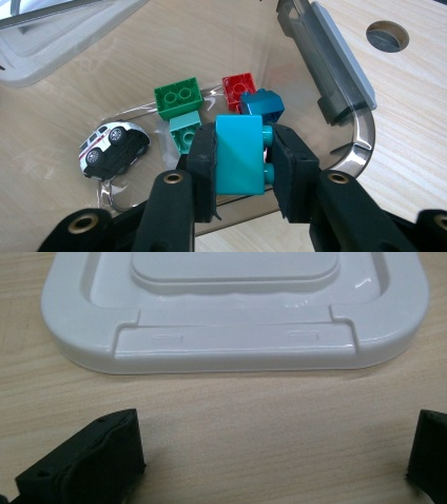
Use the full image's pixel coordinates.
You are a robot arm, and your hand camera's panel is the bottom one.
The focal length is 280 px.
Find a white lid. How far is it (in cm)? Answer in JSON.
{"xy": [235, 349], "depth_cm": 10.9}
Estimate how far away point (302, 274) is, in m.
0.12
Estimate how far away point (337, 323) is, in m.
0.12
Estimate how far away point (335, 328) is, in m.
0.11
